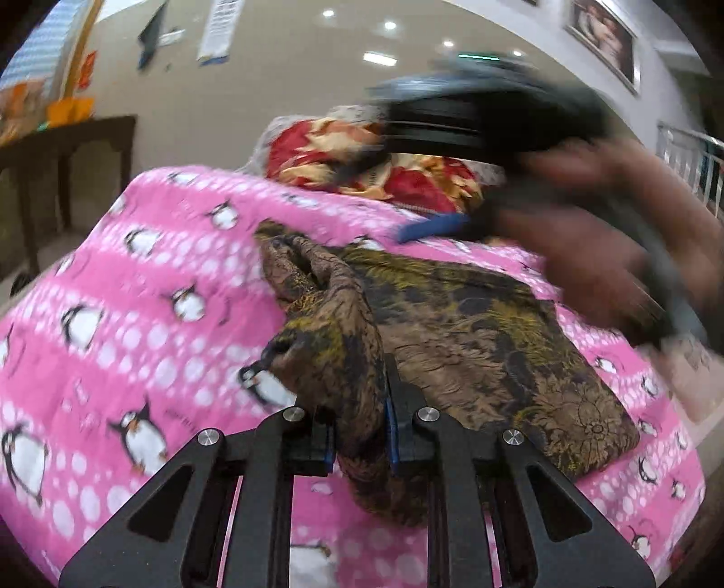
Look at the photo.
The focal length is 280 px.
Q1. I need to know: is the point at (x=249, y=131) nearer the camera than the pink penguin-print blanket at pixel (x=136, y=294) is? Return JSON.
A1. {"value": false}

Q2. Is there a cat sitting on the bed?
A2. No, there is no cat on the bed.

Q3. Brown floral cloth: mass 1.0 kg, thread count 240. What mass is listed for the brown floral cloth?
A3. It is listed as 1.0 kg.

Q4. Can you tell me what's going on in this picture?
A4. A dark gripper is at a bunched-up brown floral cloth on a pink penguin-print bed covering, while a blurred hand holds another dark device on the right.

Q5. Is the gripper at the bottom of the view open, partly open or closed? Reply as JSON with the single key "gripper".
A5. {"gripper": "partly open"}

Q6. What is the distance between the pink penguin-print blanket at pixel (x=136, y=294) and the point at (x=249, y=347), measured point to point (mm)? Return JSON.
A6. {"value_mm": 126}

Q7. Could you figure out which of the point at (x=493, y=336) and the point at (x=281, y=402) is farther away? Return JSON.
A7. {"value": "point at (x=493, y=336)"}

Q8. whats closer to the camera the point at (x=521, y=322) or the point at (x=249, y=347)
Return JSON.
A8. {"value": "point at (x=249, y=347)"}

